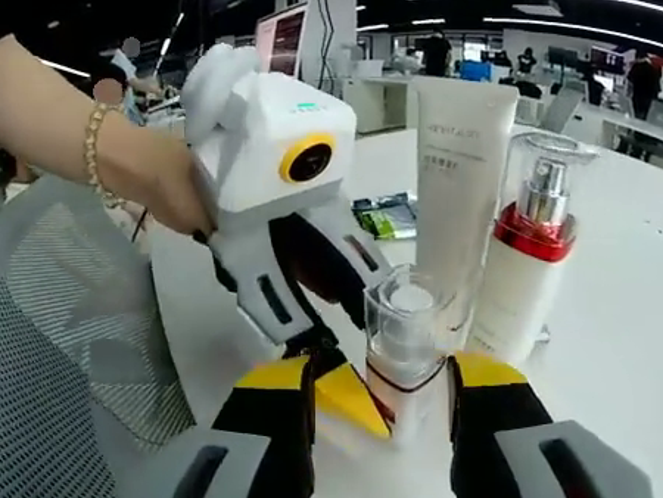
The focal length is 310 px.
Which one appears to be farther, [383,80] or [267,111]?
[383,80]

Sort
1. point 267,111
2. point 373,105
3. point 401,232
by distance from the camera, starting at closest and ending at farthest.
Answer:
1. point 267,111
2. point 401,232
3. point 373,105

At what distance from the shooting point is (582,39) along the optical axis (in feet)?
9.94

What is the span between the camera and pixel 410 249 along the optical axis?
1.116ft

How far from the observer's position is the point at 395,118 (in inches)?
142.90

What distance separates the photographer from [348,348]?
23.6cm

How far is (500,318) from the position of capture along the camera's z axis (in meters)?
0.14

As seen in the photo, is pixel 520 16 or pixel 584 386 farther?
pixel 520 16

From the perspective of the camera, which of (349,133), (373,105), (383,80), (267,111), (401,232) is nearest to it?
(267,111)

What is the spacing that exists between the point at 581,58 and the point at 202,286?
18.290ft

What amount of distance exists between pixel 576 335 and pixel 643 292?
130 millimetres

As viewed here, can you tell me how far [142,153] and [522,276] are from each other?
0.23m

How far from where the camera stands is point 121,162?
6.74 inches

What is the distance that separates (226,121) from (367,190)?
0.38 meters

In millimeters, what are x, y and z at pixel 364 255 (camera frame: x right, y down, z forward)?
(19, 4, 176)

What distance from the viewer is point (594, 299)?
0.22m

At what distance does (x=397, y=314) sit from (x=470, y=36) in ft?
19.83

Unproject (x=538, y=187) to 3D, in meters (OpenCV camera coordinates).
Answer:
(0.088, -0.025, 0.110)

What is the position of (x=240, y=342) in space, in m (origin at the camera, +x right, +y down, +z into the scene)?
(-0.078, 0.079, 0.250)

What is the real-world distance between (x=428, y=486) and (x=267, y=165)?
0.19 meters

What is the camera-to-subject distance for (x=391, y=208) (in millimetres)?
419

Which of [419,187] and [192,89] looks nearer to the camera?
[192,89]

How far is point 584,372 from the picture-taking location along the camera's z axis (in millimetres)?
168
